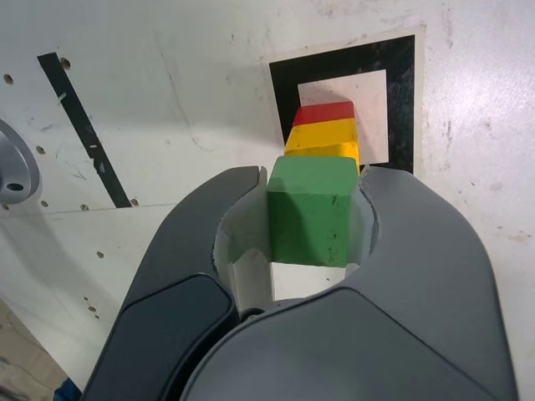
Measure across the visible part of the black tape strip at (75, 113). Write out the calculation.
Actual size: about 15.0 cm
Opposite edges: (46, 54), (122, 207)
Size in the image = sqrt((122 - 46)^2 + (207 - 54)^2) = 171 px
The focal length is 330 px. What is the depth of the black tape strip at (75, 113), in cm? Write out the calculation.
Distance from the camera = focal length * actual size / size in the image = 330 * 15.0 / 171 = 28.9 cm
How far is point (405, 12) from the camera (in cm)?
20.3
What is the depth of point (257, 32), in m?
0.23
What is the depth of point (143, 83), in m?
0.26
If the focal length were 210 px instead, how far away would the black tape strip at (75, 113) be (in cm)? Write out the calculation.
Distance from the camera = focal length * actual size / size in the image = 210 * 15.0 / 171 = 18.4 cm
